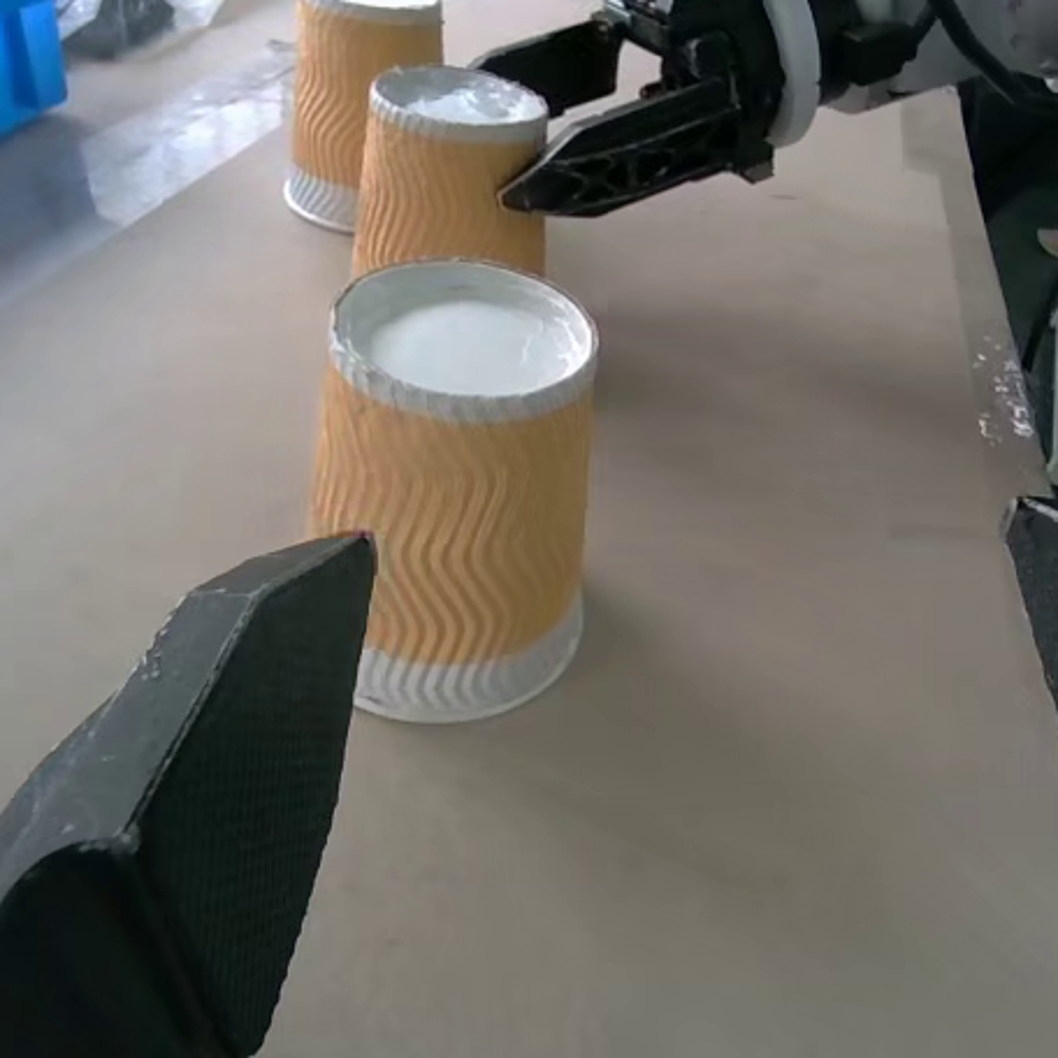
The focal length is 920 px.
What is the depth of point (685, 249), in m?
0.417
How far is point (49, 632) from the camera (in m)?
0.206
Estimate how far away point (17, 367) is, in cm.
27.4
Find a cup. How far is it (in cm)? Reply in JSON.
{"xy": [455, 425], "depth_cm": 17.5}
